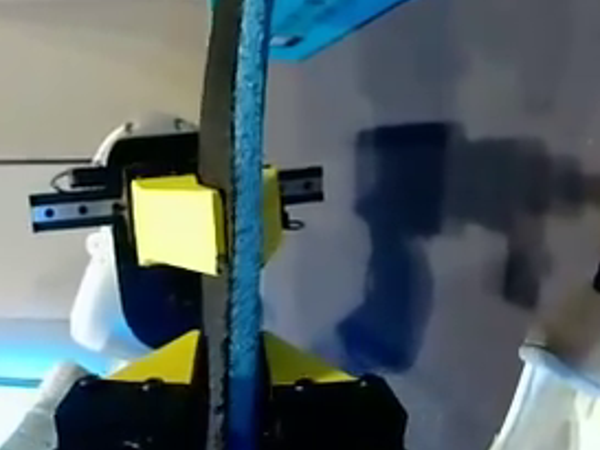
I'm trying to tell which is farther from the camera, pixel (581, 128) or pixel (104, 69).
Pixel (104, 69) is further.
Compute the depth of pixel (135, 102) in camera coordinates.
154 cm, roughly.
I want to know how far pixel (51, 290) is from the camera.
Approximately 171 cm.
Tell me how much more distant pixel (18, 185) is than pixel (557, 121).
By about 113 cm.
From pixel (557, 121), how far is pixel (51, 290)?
Just about 190 cm.
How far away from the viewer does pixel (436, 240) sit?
Maybe 41 cm.
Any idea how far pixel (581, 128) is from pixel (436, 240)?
That's roughly 18 cm.
